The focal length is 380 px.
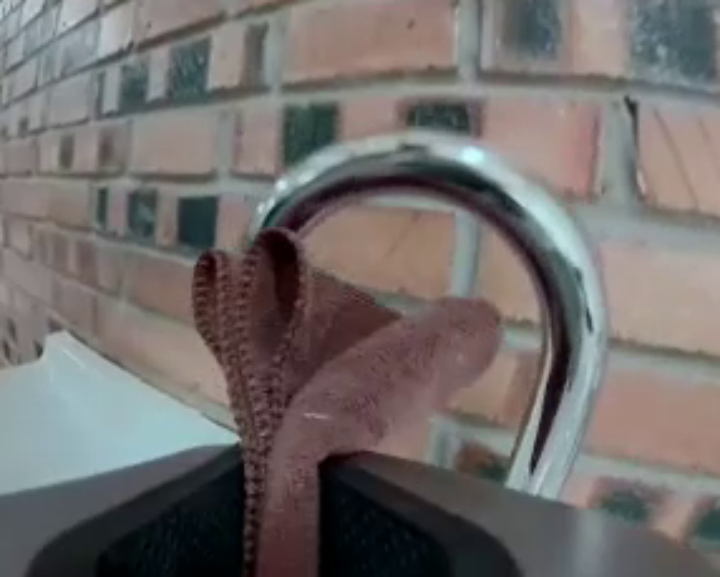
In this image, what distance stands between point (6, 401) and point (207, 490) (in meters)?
0.417

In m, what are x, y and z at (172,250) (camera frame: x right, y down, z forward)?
(-0.158, -0.031, 0.294)

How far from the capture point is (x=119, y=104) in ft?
0.964

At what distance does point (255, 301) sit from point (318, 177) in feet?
0.160

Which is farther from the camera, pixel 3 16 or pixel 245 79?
pixel 3 16

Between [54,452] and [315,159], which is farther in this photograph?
[54,452]

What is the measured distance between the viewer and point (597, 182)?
17.2cm

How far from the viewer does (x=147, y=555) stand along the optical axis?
0.194 feet

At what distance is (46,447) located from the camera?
0.922 feet

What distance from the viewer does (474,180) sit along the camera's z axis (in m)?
0.113

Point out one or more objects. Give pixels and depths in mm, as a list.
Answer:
- cloth (300, 381): 106 mm
- curved chrome faucet (560, 253): 112 mm

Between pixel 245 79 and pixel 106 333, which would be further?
pixel 106 333

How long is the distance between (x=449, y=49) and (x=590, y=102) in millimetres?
77

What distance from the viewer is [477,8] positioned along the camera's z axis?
0.567 ft

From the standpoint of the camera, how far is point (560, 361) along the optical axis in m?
0.123

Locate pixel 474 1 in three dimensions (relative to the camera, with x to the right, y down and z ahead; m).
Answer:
(0.067, -0.150, 0.172)

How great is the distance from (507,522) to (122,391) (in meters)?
0.379

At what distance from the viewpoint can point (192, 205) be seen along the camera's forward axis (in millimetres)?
276
